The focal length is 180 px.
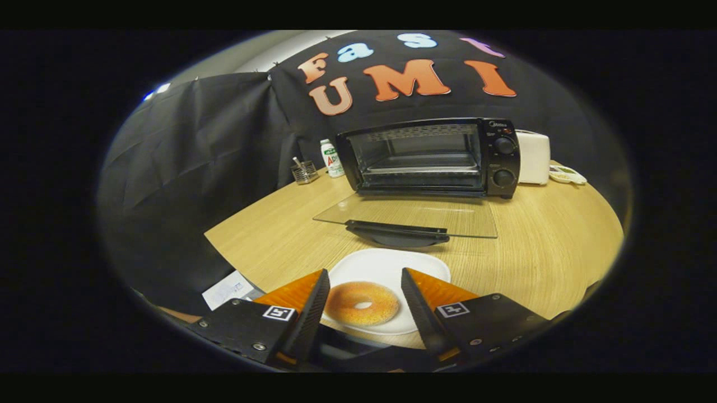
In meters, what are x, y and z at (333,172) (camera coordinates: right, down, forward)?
(-0.130, -0.174, 0.742)

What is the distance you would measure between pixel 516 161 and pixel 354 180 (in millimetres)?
345

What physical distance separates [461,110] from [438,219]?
26.81 inches

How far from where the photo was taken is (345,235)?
0.328m

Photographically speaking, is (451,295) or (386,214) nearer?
(451,295)

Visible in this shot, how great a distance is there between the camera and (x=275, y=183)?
1.182 m

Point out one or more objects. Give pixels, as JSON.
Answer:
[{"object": "bagel", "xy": [362, 303]}]

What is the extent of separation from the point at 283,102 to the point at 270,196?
90.6 cm

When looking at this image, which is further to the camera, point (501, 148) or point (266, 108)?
point (266, 108)

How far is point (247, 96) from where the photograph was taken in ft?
2.723

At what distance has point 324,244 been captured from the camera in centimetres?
32.1

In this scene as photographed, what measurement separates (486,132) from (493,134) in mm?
13

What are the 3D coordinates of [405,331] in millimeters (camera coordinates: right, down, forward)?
(40, 134, 134)

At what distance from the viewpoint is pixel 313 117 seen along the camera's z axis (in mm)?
1037

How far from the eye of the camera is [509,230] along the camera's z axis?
0.216 m

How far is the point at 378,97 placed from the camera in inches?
29.91

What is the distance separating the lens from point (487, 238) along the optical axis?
0.216 metres
